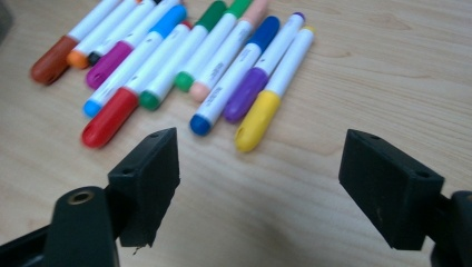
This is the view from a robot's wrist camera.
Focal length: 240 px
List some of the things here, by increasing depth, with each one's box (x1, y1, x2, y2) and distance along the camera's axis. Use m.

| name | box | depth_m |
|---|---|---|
| yellow marker | [235, 27, 315, 152] | 0.154 |
| blue marker | [189, 16, 279, 136] | 0.160 |
| red marker | [81, 21, 191, 148] | 0.168 |
| green marker | [139, 1, 227, 110] | 0.173 |
| purple marker | [224, 12, 305, 123] | 0.176 |
| green marker | [175, 0, 253, 92] | 0.181 |
| magenta marker | [86, 0, 180, 89] | 0.188 |
| orange marker | [30, 0, 120, 85] | 0.191 |
| pink marker | [189, 0, 269, 102] | 0.191 |
| orange marker | [67, 0, 140, 69] | 0.195 |
| blue marker | [83, 4, 187, 118] | 0.221 |

